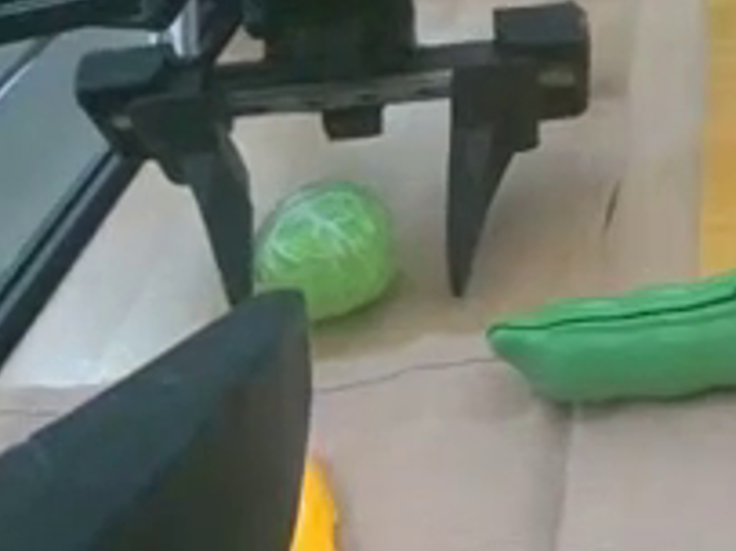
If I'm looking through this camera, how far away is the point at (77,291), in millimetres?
486 millimetres
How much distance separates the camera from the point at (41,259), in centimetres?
50.5 centimetres
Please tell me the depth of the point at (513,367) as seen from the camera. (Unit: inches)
14.0 inches
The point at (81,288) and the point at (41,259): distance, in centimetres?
2.9 centimetres
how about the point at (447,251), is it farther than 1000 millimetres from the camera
no
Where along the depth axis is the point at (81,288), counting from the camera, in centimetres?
48.7 centimetres
